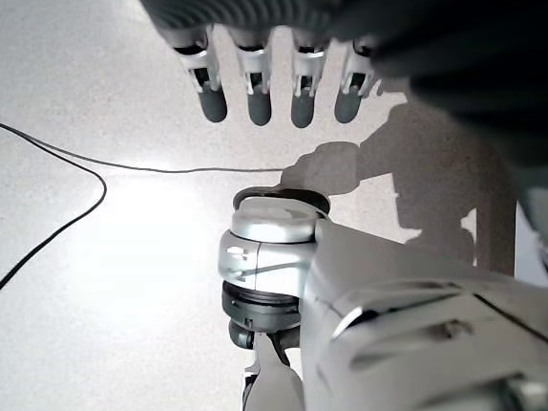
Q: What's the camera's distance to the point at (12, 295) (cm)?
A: Estimated at 56.7 cm.
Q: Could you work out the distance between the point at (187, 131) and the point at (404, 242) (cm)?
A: Close to 53.1 cm.
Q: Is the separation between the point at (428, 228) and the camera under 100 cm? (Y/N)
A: Y
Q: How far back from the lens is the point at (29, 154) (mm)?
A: About 587 mm.
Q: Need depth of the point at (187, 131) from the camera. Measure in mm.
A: 622 mm, roughly.
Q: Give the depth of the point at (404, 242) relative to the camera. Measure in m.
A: The point at (404, 242) sits about 0.658 m away.
